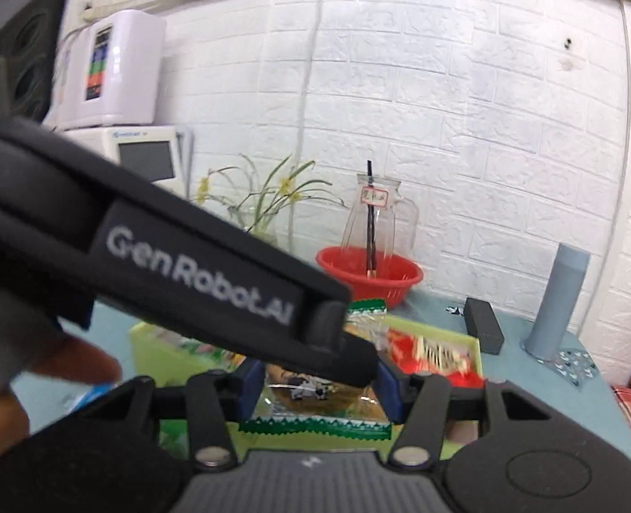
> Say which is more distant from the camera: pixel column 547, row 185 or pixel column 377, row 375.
Pixel column 547, row 185
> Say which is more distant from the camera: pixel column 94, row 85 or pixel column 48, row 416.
Pixel column 94, row 85
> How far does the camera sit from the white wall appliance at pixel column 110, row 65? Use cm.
55.9 cm
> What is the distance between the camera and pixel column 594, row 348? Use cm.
52.4 cm
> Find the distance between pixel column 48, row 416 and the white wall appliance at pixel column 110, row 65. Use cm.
69.9 cm
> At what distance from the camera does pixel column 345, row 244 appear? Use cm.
62.0 cm
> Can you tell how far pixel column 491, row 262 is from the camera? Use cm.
59.2 cm
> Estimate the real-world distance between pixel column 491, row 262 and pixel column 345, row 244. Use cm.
28.9 cm
